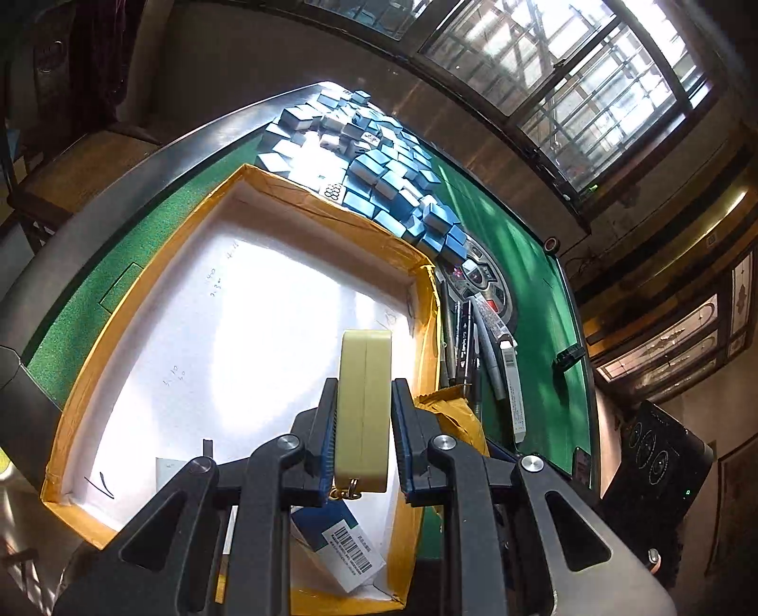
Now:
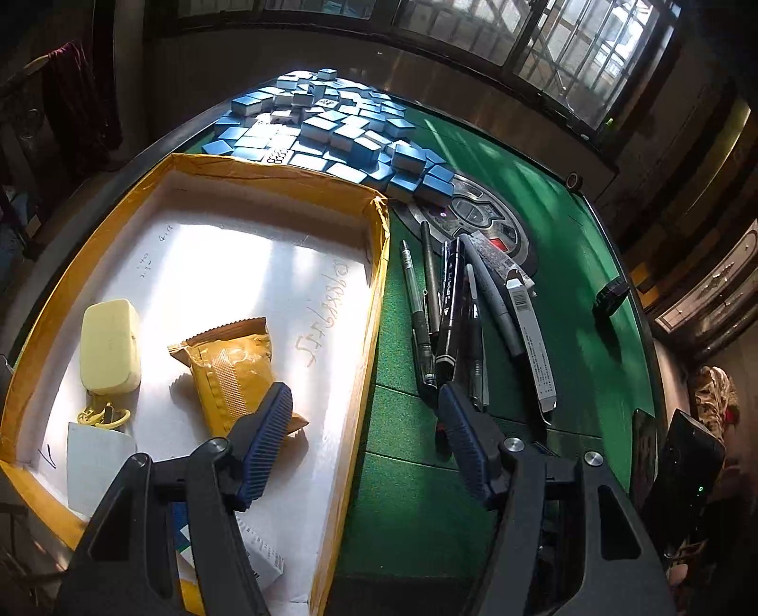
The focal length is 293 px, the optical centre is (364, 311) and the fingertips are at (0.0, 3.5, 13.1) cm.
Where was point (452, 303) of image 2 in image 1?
[467, 358]
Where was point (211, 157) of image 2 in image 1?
[282, 180]
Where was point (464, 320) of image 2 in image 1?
[472, 371]
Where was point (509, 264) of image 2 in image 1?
[500, 325]
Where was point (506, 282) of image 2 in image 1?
[500, 343]
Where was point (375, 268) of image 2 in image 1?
[422, 325]
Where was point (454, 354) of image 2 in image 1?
[468, 398]
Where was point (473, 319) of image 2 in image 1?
[476, 370]
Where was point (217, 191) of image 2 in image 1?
[277, 213]
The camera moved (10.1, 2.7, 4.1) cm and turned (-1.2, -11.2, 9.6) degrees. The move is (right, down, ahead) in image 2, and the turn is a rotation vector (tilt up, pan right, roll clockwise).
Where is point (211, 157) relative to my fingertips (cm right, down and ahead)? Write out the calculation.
Match in image 1: (282, 180)
Lens distortion: too large to triangulate
Depth by eye ≈ 22.0 cm
Right of the camera ≈ -14.5 cm
Down from the camera ≈ -14.6 cm
From the fingertips = (right, down, depth) − fingertips = (-14.5, -14.6, 22.0) − (0.0, 3.5, 13.1) = (-14.5, -18.1, 8.9) cm
Between the fingers? no
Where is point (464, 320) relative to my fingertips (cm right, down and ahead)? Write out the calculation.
Match in image 1: (472, 371)
Lens distortion: too large to triangulate
Depth by eye ≈ 23.6 cm
Right of the camera ≈ 8.4 cm
Down from the camera ≈ 0.7 cm
From the fingertips = (right, down, depth) − fingertips = (8.4, 0.7, 23.6) − (0.0, 3.5, 13.1) = (8.4, -2.8, 10.5) cm
Between the fingers? no
